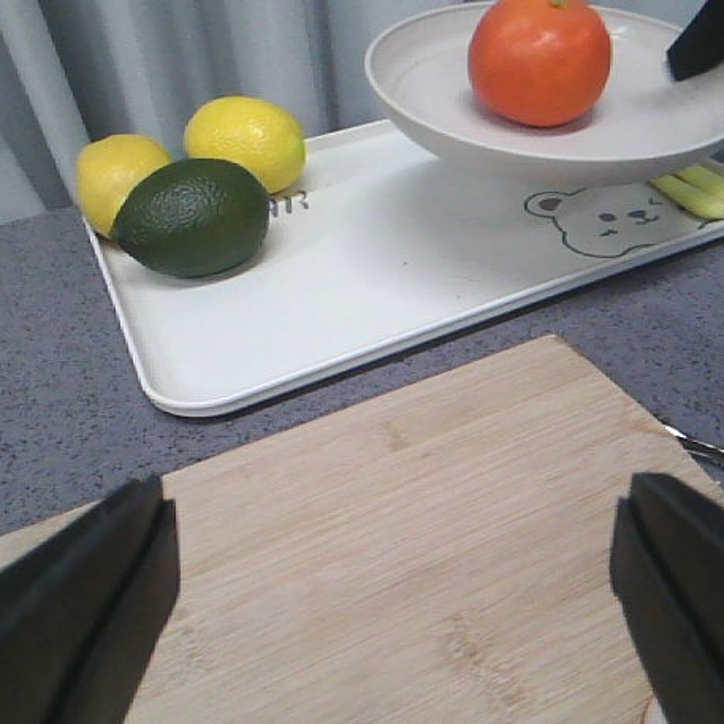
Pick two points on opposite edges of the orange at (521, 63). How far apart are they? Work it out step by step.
Actual size ≈ 6.9 cm
Opposite edges: (469, 63), (610, 63)
Size in the image = 610 - 469 = 141 px
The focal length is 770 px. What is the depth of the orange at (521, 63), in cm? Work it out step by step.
Depth = focal length * actual size / size in the image = 770 * 6.9 / 141 = 37.7 cm
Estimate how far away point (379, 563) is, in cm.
26.8
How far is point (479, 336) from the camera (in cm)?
39.5
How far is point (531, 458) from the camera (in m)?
0.302
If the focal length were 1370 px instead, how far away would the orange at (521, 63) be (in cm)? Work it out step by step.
Depth = focal length * actual size / size in the image = 1370 * 6.9 / 141 = 67.0 cm
